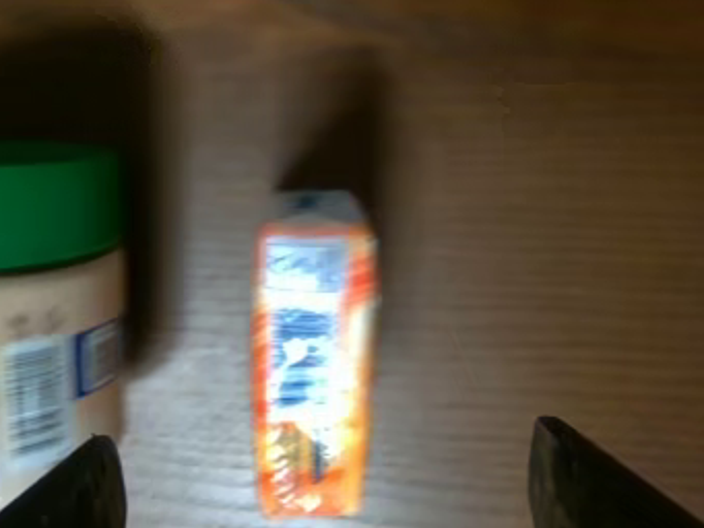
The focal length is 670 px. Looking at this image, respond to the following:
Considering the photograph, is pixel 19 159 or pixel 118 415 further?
pixel 118 415

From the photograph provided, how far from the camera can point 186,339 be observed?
0.21 meters

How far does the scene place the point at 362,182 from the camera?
0.20 meters

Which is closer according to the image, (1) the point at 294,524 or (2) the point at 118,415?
(2) the point at 118,415

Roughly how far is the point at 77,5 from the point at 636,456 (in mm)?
219

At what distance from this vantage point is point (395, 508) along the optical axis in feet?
0.74

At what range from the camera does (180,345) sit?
0.686ft

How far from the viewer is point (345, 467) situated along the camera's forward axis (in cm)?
16.3

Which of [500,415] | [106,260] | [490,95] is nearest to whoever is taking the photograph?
[106,260]

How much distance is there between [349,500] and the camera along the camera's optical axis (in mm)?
166

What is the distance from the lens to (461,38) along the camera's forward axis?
18.7 cm

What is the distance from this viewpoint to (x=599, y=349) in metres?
0.21

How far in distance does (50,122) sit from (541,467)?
16.5 centimetres

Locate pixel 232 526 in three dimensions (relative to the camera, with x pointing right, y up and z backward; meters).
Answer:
(-0.041, -0.089, -0.226)

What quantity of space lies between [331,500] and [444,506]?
0.237ft

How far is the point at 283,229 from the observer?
150 millimetres

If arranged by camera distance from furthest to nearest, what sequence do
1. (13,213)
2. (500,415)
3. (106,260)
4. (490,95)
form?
(500,415) > (490,95) > (106,260) > (13,213)

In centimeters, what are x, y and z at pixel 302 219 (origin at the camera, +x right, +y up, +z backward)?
(-1.2, 1.0, -15.5)

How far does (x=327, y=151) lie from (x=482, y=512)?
12.9 centimetres

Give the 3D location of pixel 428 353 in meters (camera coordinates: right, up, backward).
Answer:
(0.023, -0.028, -0.211)

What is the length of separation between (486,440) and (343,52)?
128mm

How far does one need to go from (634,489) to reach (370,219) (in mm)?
134

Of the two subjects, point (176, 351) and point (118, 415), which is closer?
point (118, 415)
